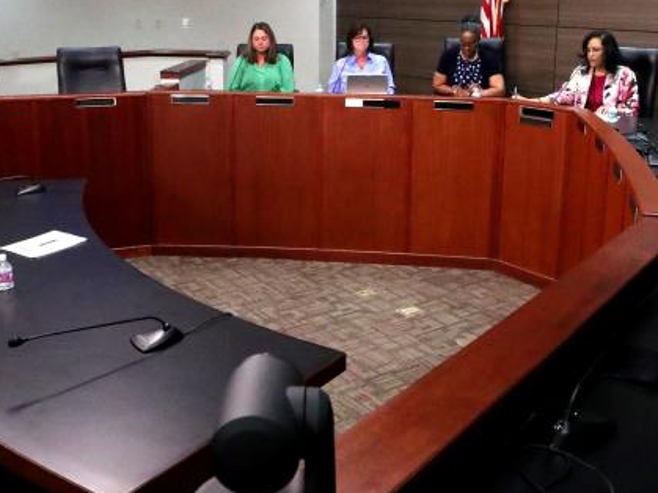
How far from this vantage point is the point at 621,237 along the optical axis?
7.28 ft

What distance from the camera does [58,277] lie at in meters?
2.55

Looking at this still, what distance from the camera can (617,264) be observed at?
1.97m

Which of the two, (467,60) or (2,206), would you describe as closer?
(2,206)

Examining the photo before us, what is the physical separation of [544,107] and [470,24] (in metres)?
2.01

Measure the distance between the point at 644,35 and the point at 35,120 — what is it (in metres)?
4.21

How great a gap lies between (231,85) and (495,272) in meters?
2.05

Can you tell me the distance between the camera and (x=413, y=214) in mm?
4705

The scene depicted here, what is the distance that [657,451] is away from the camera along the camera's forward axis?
1.37 metres

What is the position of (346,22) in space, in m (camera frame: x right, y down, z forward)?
(0.19, -2.41, 8.61)

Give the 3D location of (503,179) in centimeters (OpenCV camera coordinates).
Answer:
(98, -38, 451)

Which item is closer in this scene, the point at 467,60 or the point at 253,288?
the point at 253,288

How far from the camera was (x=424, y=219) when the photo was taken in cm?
470

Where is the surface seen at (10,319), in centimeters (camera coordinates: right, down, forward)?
(-85, 19, 223)

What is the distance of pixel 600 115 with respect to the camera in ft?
14.5

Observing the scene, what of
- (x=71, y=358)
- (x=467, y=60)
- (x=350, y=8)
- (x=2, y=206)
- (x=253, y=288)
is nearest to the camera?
(x=71, y=358)

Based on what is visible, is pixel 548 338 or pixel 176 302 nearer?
pixel 548 338

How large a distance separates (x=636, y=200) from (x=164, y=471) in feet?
5.87

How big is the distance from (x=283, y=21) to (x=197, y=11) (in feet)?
3.33

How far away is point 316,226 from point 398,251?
51cm

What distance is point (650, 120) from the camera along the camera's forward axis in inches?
209

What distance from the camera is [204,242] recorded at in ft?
16.4

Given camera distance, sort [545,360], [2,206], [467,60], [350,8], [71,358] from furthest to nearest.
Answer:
1. [350,8]
2. [467,60]
3. [2,206]
4. [71,358]
5. [545,360]
